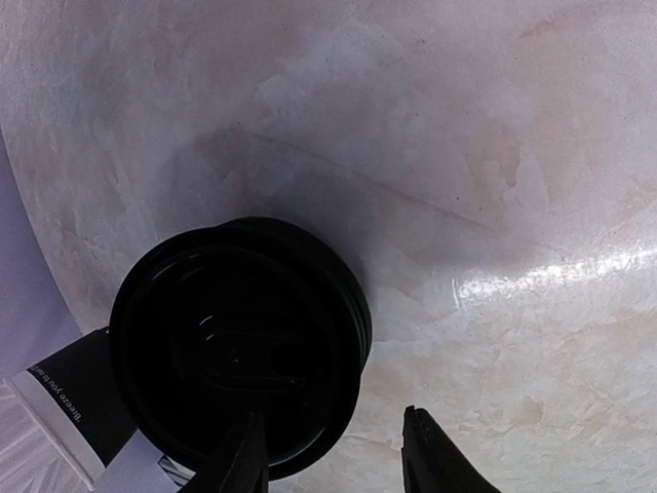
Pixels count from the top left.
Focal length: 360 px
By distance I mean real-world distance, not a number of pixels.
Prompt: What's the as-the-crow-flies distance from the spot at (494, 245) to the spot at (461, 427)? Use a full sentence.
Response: The distance of the spot at (494, 245) from the spot at (461, 427) is about 0.098 meters.

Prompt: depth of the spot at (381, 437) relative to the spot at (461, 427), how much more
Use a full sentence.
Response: Along the optical axis, the spot at (381, 437) is offset behind the spot at (461, 427) by 0.025 meters.

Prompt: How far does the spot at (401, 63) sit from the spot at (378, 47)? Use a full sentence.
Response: A string stretched from the spot at (378, 47) to the spot at (401, 63) would measure 0.010 meters.

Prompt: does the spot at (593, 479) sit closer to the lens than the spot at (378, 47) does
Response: nope

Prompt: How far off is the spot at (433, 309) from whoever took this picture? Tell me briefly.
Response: The depth of the spot at (433, 309) is 0.139 meters.

